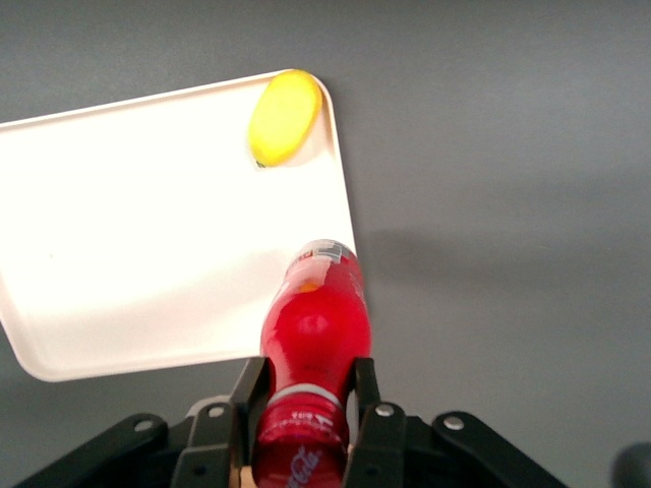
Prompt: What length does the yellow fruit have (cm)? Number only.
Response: 8.5

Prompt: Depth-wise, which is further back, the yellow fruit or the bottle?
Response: yellow fruit

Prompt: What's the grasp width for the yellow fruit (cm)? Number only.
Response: 4.8

